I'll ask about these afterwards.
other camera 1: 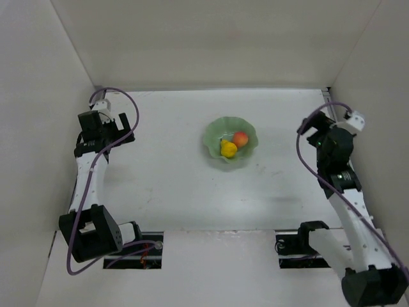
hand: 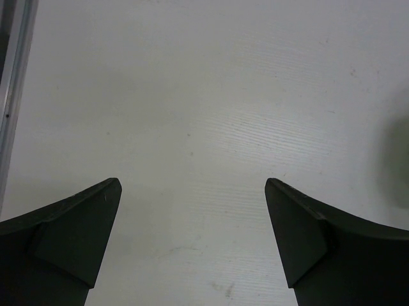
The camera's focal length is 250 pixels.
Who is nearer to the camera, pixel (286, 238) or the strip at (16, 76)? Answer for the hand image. Should be pixel (286, 238).
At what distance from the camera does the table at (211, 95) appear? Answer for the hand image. Roughly 0.321 meters.
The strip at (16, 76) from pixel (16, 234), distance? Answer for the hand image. About 0.325 meters, straight-line.
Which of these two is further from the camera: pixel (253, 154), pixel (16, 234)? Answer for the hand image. Pixel (253, 154) lies farther out.
